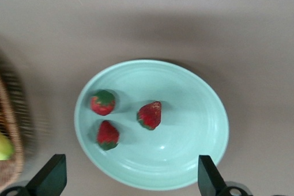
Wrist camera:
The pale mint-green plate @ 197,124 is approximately 198 mm in width.
